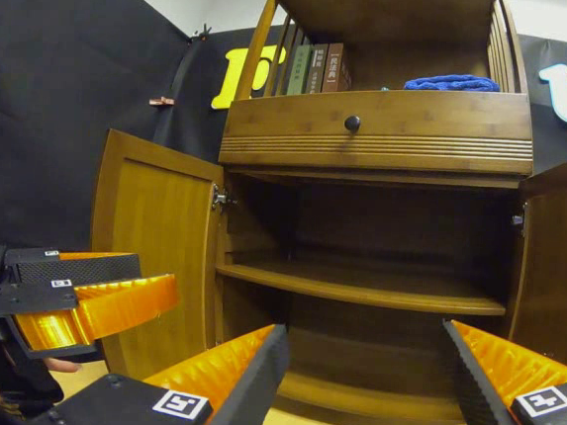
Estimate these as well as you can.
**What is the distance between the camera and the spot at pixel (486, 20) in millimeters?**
Approximately 559 mm

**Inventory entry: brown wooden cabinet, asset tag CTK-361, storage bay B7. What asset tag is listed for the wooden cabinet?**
The wooden cabinet's asset tag is CTK-361.

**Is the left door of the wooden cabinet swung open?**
Yes, it is.

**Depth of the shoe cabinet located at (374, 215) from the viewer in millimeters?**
Approximately 808 mm

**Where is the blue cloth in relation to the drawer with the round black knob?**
Above the drawer

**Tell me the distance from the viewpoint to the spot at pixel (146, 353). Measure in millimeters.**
Approximately 437 mm

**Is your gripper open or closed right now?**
Your gripper is open.

